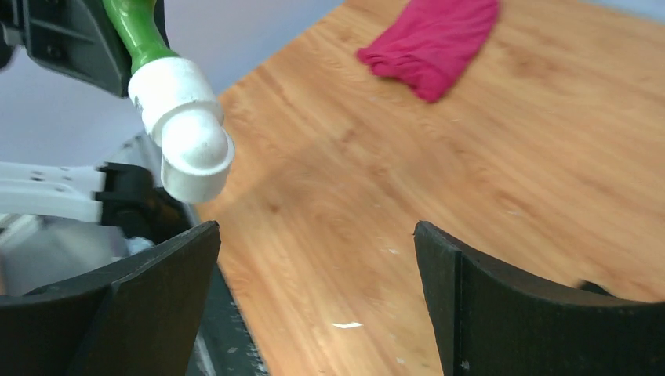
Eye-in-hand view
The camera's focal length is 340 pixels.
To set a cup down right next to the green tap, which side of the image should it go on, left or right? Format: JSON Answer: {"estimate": "left"}
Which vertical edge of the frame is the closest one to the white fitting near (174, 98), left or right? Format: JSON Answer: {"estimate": "left"}
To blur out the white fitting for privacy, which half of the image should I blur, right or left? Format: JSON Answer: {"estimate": "left"}
